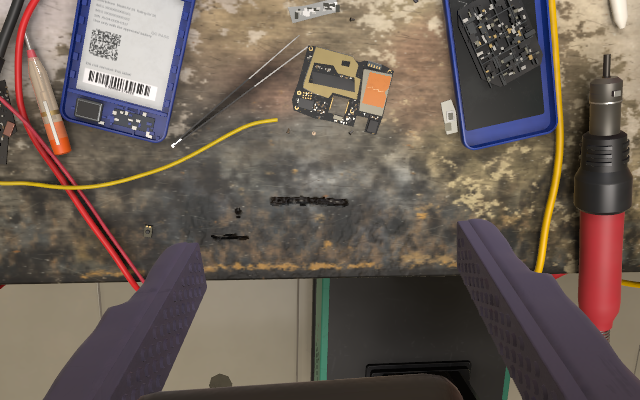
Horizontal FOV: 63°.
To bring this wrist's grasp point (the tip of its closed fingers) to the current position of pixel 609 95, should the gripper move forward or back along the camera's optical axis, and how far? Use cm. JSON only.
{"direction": "forward", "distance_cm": 19.9}

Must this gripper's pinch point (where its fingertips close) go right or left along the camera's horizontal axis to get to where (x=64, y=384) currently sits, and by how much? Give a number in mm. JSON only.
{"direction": "left", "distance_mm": 53}

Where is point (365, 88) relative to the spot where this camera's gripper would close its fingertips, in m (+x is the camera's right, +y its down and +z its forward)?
(0.030, -0.098, 0.211)

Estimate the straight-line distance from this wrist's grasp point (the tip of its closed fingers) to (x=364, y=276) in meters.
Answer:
0.257

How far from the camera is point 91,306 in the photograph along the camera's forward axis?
47.02 inches

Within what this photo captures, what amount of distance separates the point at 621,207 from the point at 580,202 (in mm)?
27

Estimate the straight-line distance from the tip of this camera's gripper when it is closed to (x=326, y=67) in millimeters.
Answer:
234

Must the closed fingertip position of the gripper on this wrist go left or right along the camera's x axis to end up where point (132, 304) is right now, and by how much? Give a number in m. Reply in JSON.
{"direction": "left", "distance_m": 0.049}

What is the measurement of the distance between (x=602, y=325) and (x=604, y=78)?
0.651ft

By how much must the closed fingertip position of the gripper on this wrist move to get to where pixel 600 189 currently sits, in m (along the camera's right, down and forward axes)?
(0.202, -0.025, 0.214)

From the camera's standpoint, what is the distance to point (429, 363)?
1038 millimetres

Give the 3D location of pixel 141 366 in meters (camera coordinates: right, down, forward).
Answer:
(-0.039, 0.036, 0.115)

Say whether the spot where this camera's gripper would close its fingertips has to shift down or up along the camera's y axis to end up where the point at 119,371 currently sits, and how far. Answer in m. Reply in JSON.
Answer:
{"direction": "down", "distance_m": 0.017}

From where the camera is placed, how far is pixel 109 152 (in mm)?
373

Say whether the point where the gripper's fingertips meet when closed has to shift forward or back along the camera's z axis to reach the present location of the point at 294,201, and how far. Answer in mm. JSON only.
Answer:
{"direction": "forward", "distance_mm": 233}

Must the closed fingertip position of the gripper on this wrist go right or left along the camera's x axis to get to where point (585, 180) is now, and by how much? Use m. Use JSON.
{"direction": "right", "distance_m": 0.194}

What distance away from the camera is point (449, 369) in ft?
3.387

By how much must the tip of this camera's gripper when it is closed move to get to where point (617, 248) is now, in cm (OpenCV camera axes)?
(22.5, 1.9, 23.2)

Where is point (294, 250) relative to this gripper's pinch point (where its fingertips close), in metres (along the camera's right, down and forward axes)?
(-0.023, 0.022, 0.239)
